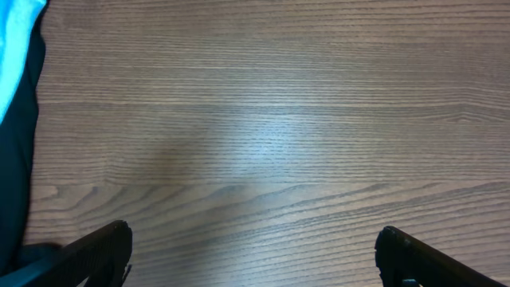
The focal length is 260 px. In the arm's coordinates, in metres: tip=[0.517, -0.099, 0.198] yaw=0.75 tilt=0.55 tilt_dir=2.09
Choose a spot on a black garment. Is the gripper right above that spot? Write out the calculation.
Black garment: pixel (20, 119)
Going straight down, the gripper lands at: (230, 188)
Offset right in the picture ≈ -0.215 m
Offset up in the picture ≈ 0.070 m
Picture right, in the arm's axes = (cos(yaw), sin(yaw)) = (cos(0.75), sin(0.75)) = (0.732, 0.682)
Picture up, in the arm's axes = (-sin(yaw), cos(yaw)) = (-0.682, 0.732)
Move = offset right × picture right + offset up × picture up = -0.215 × (0.732, 0.682) + 0.070 × (-0.682, 0.732) = (-0.205, -0.095) m
Goal = tip + move = (0.517, -0.099) + (-0.205, -0.095) = (0.312, -0.194) m
Length of the move = √((-0.205)² + (-0.095)²) = 0.226 m
Lined up (within 0.02 m)? 0.226 ≥ 0.02, so no
